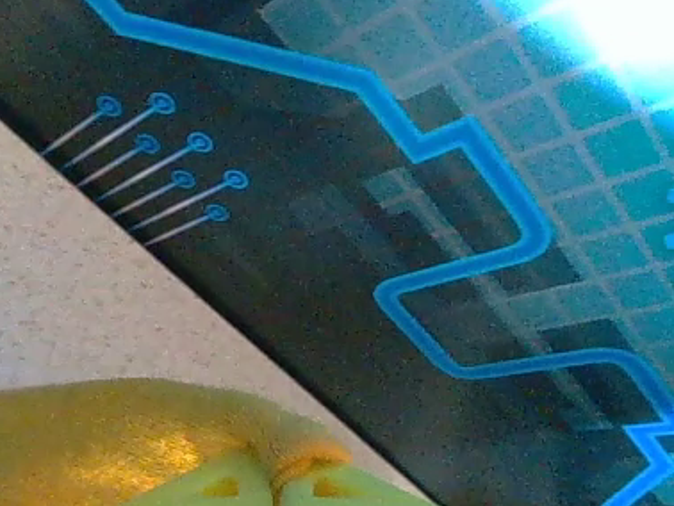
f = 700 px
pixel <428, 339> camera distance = 22.1 inches.
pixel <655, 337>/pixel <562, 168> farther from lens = Pixel <655, 337>.
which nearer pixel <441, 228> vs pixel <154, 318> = Pixel <441, 228>.
